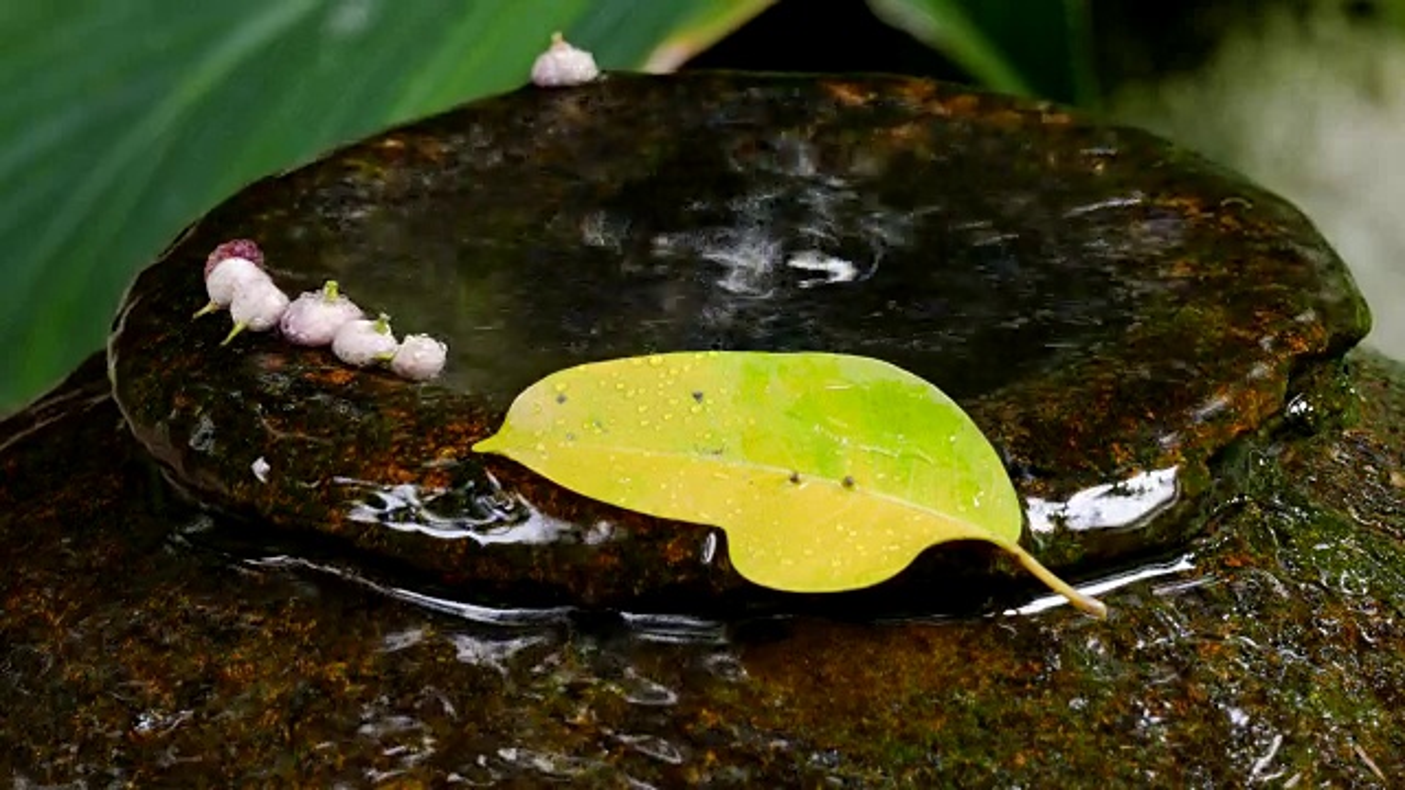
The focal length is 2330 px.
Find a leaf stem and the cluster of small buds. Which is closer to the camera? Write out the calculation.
Leaf stem: at (1057, 582), depth ≈ 43.8 cm
Cluster of small buds: at (310, 317), depth ≈ 49.0 cm
Comparison: 43.8 < 49.0
Closer: leaf stem
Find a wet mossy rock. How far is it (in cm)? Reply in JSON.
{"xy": [734, 257], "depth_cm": 54.3}
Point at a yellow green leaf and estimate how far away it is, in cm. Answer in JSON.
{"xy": [778, 461], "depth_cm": 45.3}
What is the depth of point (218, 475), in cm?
47.0
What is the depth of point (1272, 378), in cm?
48.8
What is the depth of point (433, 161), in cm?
58.5
